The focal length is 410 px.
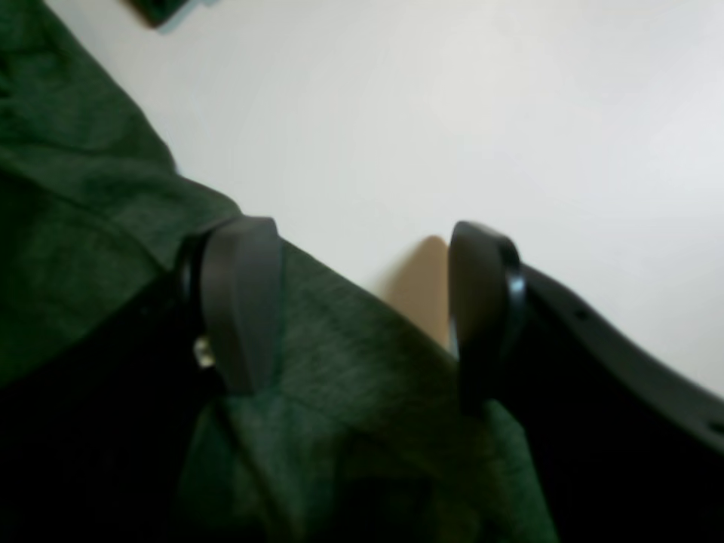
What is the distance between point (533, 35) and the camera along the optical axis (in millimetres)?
125

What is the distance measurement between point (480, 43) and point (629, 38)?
44 millimetres

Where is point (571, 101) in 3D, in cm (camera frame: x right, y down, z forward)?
(6.3, -5.1, 12.5)

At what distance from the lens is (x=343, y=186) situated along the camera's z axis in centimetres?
13.3

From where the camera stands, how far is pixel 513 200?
0.128m

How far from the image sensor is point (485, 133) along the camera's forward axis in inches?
5.04

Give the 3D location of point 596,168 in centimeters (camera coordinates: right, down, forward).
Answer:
(7.1, -3.1, 12.6)

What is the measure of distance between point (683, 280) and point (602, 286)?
0.077 ft

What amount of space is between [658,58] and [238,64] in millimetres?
128

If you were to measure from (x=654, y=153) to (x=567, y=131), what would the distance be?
2.6 cm

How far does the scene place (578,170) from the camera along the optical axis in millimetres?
126

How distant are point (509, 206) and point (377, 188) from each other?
4.1 cm

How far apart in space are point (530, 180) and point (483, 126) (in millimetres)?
22

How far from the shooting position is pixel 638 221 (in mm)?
125

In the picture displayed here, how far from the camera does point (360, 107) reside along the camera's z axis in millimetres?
131

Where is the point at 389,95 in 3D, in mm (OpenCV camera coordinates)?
(9, -55, 130)

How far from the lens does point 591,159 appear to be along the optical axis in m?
0.126

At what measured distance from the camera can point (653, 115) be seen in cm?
12.3
